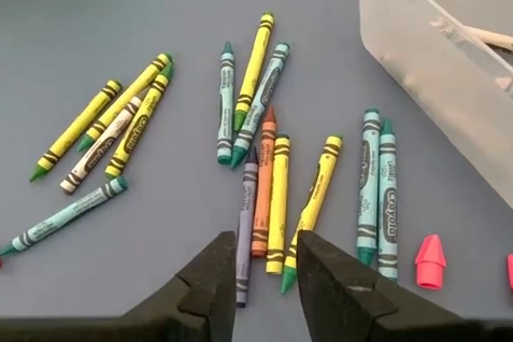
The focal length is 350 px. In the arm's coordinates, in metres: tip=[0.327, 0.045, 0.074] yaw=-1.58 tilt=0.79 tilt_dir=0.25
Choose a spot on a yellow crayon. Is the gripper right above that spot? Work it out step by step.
Yellow crayon: at (111, 89)
Where the gripper would land: (293, 285)
Gap right in the image ≈ -0.117 m
Gap up in the image ≈ 0.136 m
Image right, in the arm's axes = (cos(yaw), sin(yaw)) = (cos(-1.58), sin(-1.58)) = (-0.009, -1.000)
Image up, in the arm's axes = (-sin(yaw), cos(yaw)) = (1.000, -0.009)
Move = gap right × image right + gap up × image up = -0.117 × (-0.009, -1.000) + 0.136 × (1.000, -0.009) = (0.137, 0.116) m
Target = tip + move = (0.327, 0.045) + (0.137, 0.116) = (0.464, 0.161) m
Length of the move = √(0.137² + 0.116²) = 0.180 m
Lined up (within 0.02 m)? 0.180 ≥ 0.02, so no
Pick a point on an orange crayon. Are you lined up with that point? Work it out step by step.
Orange crayon: at (259, 238)
Where the gripper would land: (293, 285)
Gap right in the image ≈ -0.015 m
Gap up in the image ≈ 0.024 m
Image right, in the arm's axes = (cos(yaw), sin(yaw)) = (cos(-1.58), sin(-1.58)) = (-0.009, -1.000)
Image up, in the arm's axes = (-sin(yaw), cos(yaw)) = (1.000, -0.009)
Move = gap right × image right + gap up × image up = -0.015 × (-0.009, -1.000) + 0.024 × (1.000, -0.009) = (0.024, 0.015) m
Target = tip + move = (0.327, 0.045) + (0.024, 0.015) = (0.351, 0.060) m
Length of the move = √(0.024² + 0.015²) = 0.028 m
Lined up (within 0.02 m)? 0.028 ≥ 0.02, so no
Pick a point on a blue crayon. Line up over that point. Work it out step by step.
Blue crayon: at (264, 93)
Where the gripper would land: (293, 285)
Gap right in the image ≈ -0.010 m
Gap up in the image ≈ 0.116 m
Image right, in the arm's axes = (cos(yaw), sin(yaw)) = (cos(-1.58), sin(-1.58)) = (-0.009, -1.000)
Image up, in the arm's axes = (-sin(yaw), cos(yaw)) = (1.000, -0.009)
Move = gap right × image right + gap up × image up = -0.010 × (-0.009, -1.000) + 0.116 × (1.000, -0.009) = (0.116, 0.009) m
Target = tip + move = (0.327, 0.045) + (0.116, 0.009) = (0.443, 0.054) m
Length of the move = √(0.116² + 0.009²) = 0.116 m
Lined up already (within 0.02 m)? 0.116 ≥ 0.02, so no
